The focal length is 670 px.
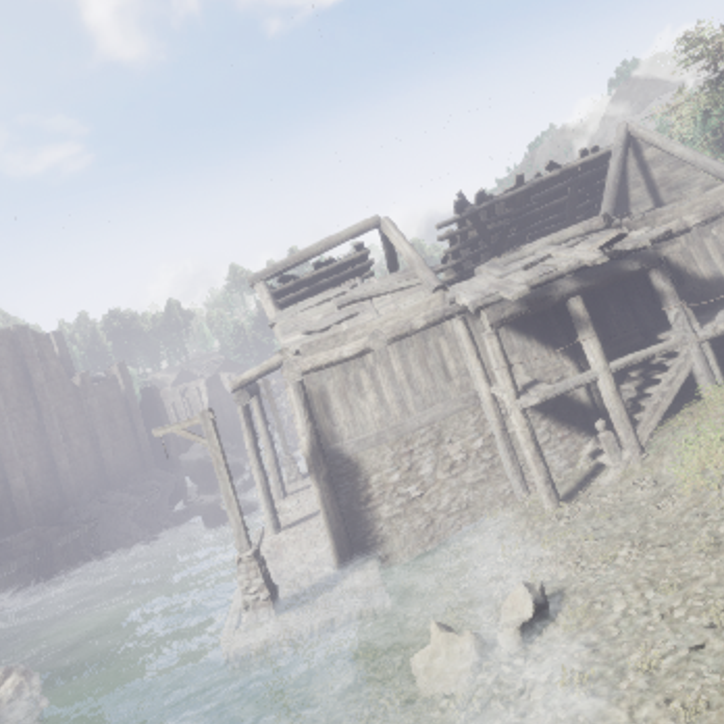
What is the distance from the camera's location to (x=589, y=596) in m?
11.7

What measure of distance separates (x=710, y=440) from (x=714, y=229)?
8341 mm

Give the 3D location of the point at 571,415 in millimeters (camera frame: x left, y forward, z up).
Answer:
(-5702, 18737, -1380)

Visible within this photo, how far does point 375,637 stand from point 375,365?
7026 mm

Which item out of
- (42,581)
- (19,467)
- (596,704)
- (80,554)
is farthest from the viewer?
(19,467)

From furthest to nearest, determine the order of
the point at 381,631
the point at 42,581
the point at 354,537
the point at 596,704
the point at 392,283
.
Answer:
the point at 42,581
the point at 392,283
the point at 354,537
the point at 381,631
the point at 596,704

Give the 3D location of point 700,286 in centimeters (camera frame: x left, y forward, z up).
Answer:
(-948, 1902, 221)

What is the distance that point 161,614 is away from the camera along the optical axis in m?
21.6

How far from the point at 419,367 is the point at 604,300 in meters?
5.53

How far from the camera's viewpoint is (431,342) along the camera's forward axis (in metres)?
18.6

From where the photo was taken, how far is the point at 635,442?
16.5 m

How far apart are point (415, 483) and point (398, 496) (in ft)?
1.85

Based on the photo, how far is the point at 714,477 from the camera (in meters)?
13.4

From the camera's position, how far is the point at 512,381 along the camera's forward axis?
646 inches

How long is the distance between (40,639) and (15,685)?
8.41 metres

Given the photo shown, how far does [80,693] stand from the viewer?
1767cm

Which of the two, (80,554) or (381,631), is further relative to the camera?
(80,554)

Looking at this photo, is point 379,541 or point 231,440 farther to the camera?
point 231,440

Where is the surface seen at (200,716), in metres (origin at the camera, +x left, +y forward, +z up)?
(3.31, 14.08, -7.12)

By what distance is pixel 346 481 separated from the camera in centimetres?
1844

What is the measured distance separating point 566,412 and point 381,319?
570 cm

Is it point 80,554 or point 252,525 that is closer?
point 252,525

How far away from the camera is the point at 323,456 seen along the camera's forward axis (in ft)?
59.7
